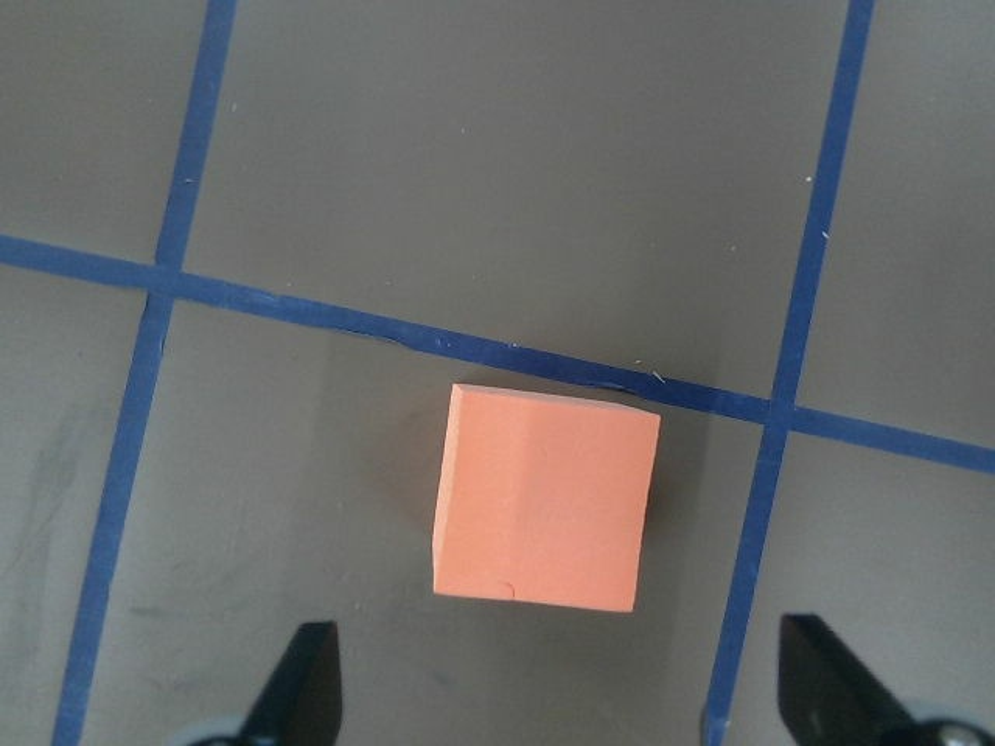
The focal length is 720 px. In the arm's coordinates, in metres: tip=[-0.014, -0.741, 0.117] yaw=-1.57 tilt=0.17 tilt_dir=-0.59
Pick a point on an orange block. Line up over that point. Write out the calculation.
Orange block: at (544, 498)
Going straight down, the gripper lands at: (526, 579)
Gap right in the image ≈ 0.006 m
Gap up in the image ≈ 0.024 m
Image right, in the arm's axes = (cos(yaw), sin(yaw)) = (cos(-1.57), sin(-1.57)) = (0.001, -1.000)
Image up, in the arm's axes = (-sin(yaw), cos(yaw)) = (1.000, 0.001)
Move = gap right × image right + gap up × image up = 0.006 × (0.001, -1.000) + 0.024 × (1.000, 0.001) = (0.024, -0.006) m
Goal = tip + move = (-0.014, -0.741) + (0.024, -0.006) = (0.010, -0.747) m
Distance to move = √(0.024² + (-0.006)²) = 0.025 m
Lined up already (within 0.02 m)? 0.025 ≥ 0.02, so no
